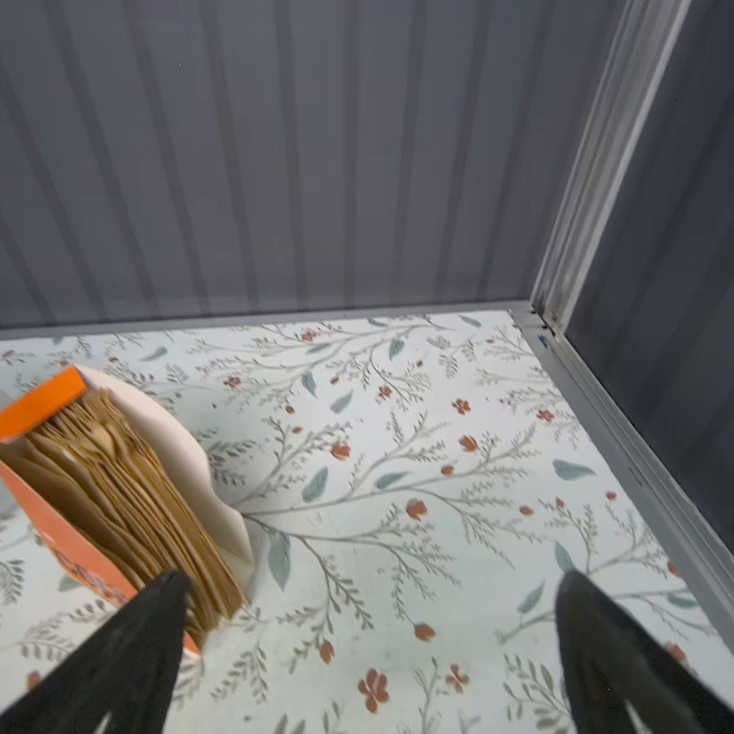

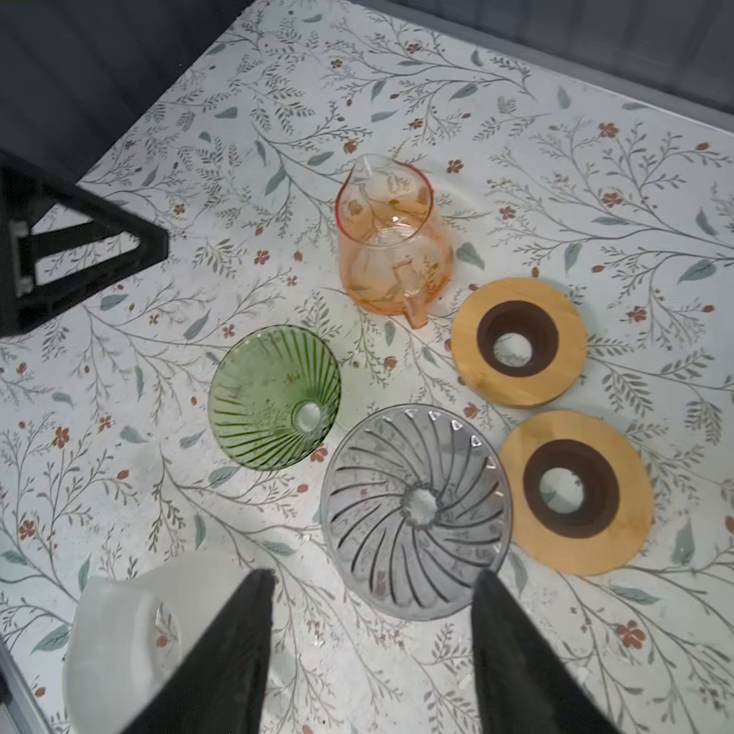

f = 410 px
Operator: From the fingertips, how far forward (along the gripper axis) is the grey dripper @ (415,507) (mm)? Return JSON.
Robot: {"answer_mm": 166}
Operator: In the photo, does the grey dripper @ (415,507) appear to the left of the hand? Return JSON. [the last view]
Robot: {"answer": false}
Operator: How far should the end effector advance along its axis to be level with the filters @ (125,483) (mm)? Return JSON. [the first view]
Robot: {"answer_mm": 99}
